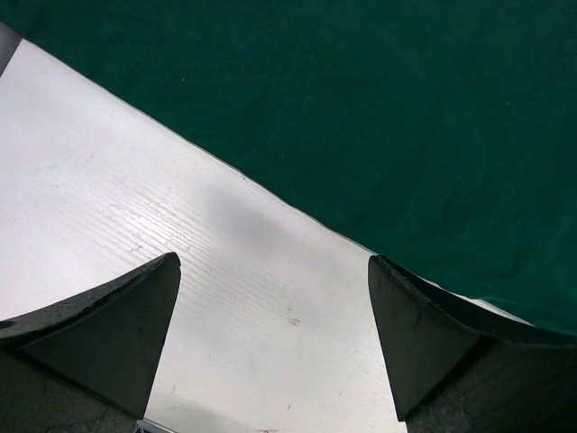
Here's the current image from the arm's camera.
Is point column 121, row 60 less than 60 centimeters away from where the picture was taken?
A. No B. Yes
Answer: B.
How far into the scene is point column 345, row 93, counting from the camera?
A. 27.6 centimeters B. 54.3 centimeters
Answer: A.
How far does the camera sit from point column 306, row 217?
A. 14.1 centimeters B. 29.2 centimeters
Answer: B.
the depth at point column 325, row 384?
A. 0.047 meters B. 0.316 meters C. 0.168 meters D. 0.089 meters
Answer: B.
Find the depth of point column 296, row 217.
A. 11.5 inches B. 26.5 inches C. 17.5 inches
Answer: A.
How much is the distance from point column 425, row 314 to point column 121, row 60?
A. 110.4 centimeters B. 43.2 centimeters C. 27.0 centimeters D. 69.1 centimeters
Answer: C.
